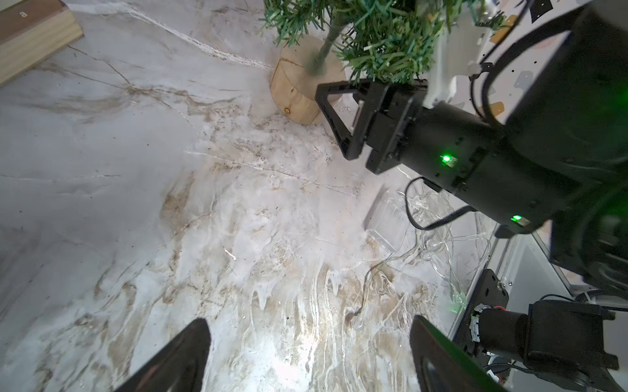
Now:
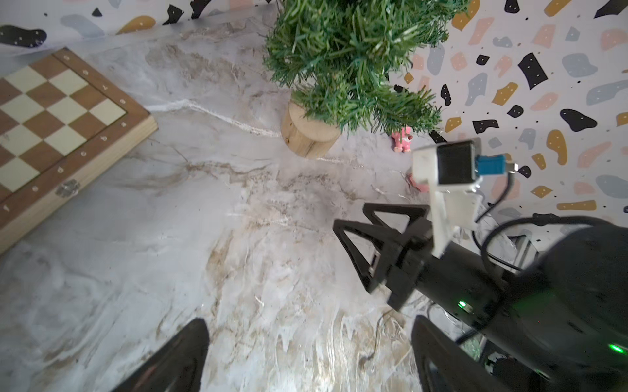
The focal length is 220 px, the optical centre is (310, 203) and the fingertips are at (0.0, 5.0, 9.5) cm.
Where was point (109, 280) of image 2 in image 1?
[20, 227]
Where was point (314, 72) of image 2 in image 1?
out of view
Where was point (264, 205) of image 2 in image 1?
[233, 144]
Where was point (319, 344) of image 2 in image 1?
[301, 300]
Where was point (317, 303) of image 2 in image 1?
[299, 256]
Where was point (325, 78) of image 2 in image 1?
out of view
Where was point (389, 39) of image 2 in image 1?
out of view
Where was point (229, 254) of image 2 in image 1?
[190, 199]
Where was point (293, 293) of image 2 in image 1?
[270, 245]
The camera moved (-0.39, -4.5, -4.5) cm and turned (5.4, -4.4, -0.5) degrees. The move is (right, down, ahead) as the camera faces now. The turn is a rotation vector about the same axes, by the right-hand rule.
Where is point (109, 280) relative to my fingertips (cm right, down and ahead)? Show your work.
Same point in image 1: (20, 227)
Lens distortion: small
Corrected for the turn = (20, 227) rotated by (-5.4, 4.4, 0.5) degrees = (58, 243)
Disparity in x = 58 - 109 = -51 px
Pixels from centre = 58 - 310 = -252 px
Depth = (focal length · move right - pixels from centre · move ahead) / disparity = (220 · (-0.39) - (-252) · (-4.5)) / (-51) = (-85.8 - 1134) / (-51) = -1219.8 / (-51) = 23.9 cm
Right of the camera ≈ -21.9 cm
Down from the camera ≈ 7.8 cm
From the fingertips = (right, down, depth) - fingertips = (-21.9, 7.8, 23.9) - (0.0, 5.0, 9.5) = (-21.9, 2.8, 14.4) cm
Between the fingers? no
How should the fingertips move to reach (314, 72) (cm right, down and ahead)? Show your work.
Same point in image 1: out of view, so can't triangulate
Depth by eye ≈ 19.5 cm
Right of the camera ≈ 0.3 cm
Down from the camera ≈ -11.0 cm
From the fingertips = (right, down, depth) - fingertips = (0.3, -11.0, 19.5) - (0.0, 5.0, 9.5) = (0.3, -16.0, 10.0) cm
Between the fingers? no
